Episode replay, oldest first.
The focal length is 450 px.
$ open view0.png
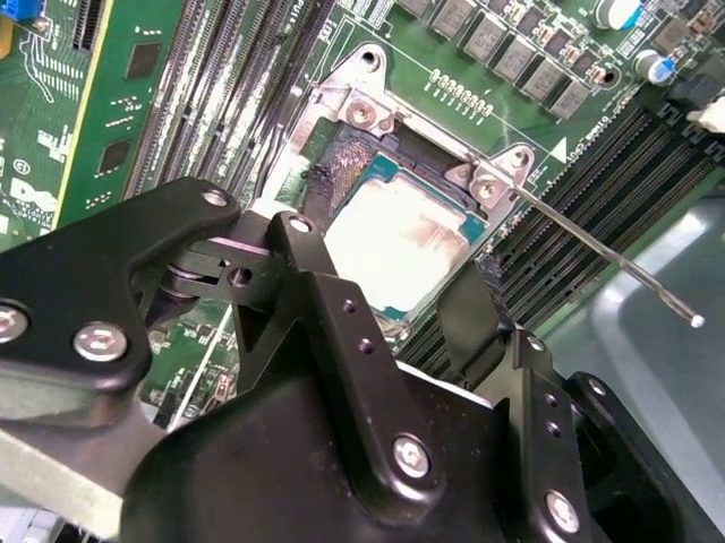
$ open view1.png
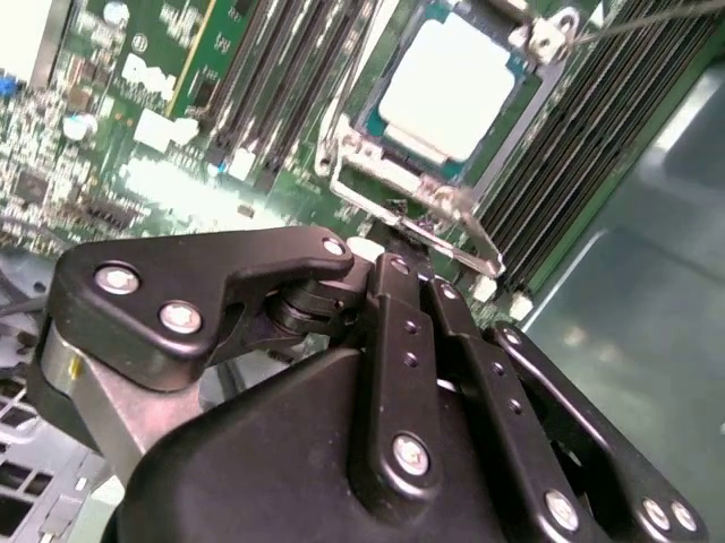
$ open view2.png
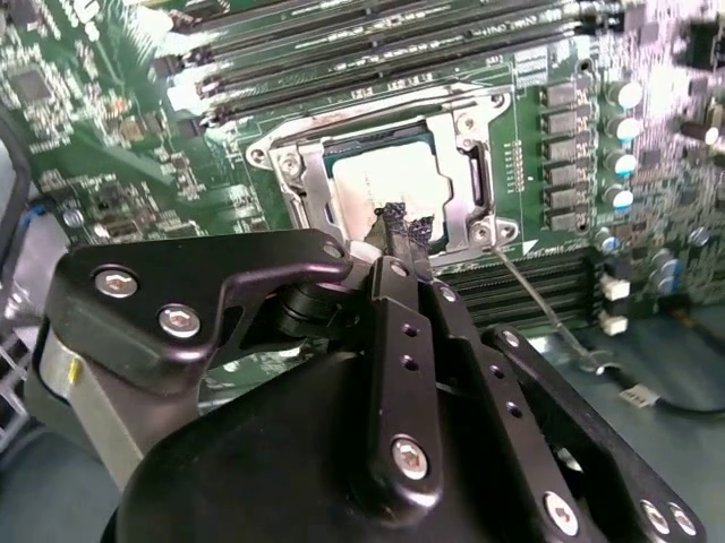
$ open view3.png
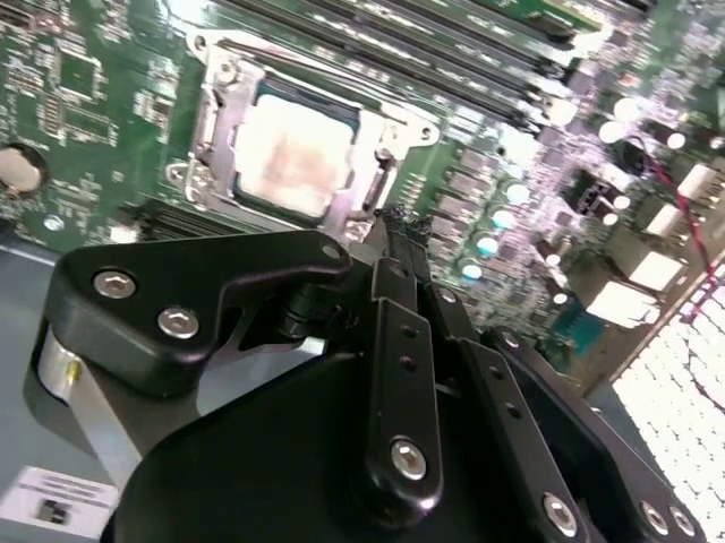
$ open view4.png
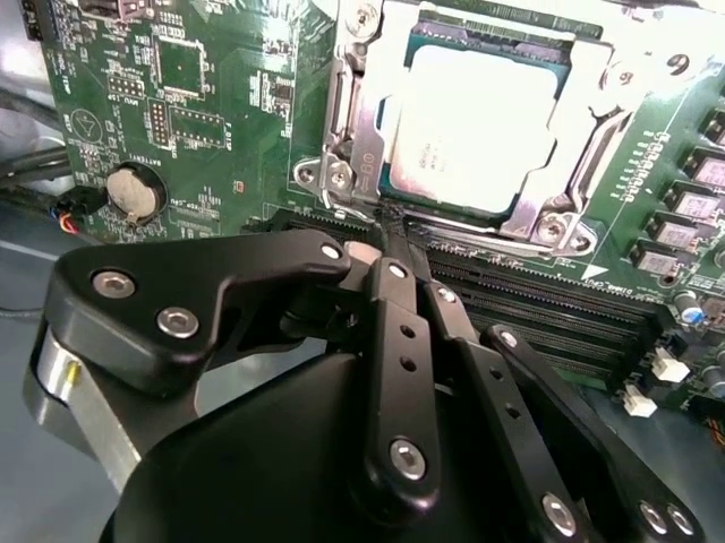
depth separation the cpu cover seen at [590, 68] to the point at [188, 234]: 6.8 centimetres
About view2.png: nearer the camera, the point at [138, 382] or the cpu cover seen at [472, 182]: the point at [138, 382]
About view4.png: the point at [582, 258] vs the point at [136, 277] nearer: the point at [136, 277]
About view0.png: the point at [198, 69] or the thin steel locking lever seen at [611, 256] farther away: the point at [198, 69]
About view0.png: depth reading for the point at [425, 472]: 6.0 centimetres
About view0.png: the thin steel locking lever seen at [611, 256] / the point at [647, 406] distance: 6.7 centimetres
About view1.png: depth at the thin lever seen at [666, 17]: 13.4 centimetres
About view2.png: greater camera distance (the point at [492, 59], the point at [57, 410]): the point at [492, 59]
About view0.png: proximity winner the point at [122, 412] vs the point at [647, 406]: the point at [122, 412]
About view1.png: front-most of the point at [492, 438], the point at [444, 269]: the point at [492, 438]
